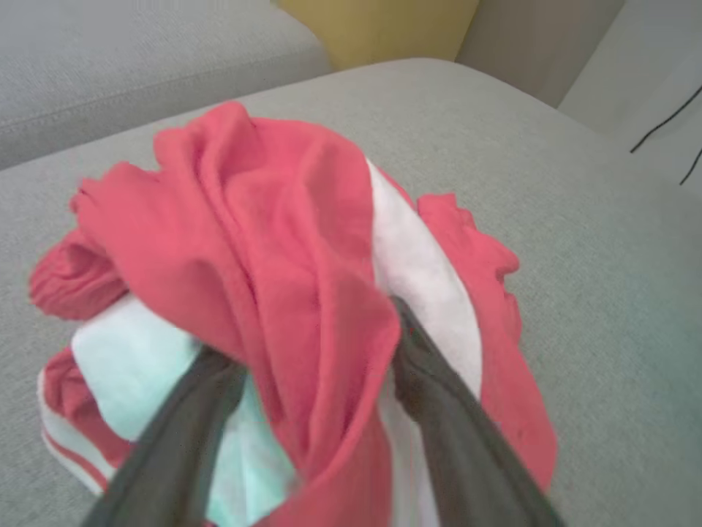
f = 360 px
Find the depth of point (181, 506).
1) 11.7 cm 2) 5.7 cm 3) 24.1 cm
2
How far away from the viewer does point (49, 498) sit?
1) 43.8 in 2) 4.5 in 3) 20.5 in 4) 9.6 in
2
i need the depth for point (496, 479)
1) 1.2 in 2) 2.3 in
2
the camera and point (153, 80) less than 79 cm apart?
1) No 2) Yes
2
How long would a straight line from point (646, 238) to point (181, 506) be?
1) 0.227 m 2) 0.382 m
2
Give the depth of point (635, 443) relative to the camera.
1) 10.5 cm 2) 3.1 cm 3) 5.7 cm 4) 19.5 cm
4
